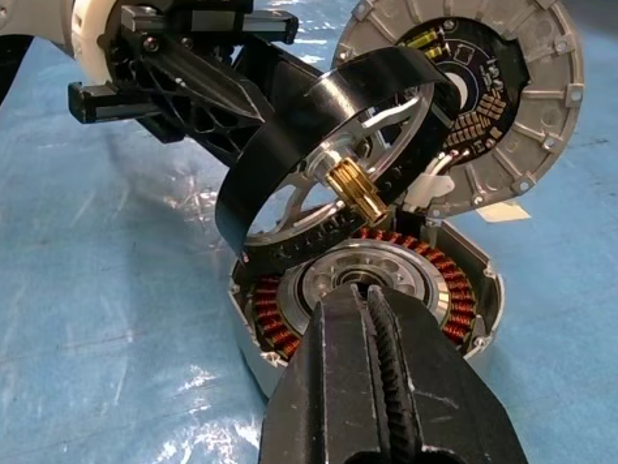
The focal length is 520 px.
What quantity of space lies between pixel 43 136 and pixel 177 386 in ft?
0.799

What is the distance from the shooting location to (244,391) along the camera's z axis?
0.183m

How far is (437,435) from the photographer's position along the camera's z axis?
0.061 metres

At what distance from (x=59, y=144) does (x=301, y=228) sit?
0.245 m

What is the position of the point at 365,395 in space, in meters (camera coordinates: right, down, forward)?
(0.007, 0.021, 0.067)

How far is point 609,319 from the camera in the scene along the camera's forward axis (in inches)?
8.40

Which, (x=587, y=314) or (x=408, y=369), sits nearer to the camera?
(x=408, y=369)

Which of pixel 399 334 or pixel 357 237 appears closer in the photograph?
pixel 399 334

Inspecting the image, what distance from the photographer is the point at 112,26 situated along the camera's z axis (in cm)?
18.6

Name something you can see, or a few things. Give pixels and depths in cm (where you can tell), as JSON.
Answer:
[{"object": "tilted spoked rotor", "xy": [327, 175], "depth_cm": 15.0}, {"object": "upright lid", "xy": [480, 65], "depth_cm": 18.5}, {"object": "motor housing", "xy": [367, 279]}]

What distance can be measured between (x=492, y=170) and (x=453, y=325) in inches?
2.46

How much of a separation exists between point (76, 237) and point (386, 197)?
16.1cm

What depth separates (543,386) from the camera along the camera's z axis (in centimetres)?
18.6

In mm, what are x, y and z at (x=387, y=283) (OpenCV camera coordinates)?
(28, 19, 185)

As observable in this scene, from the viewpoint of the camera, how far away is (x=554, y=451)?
0.541 feet

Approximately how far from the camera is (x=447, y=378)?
0.229ft

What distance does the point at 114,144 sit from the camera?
0.340 metres
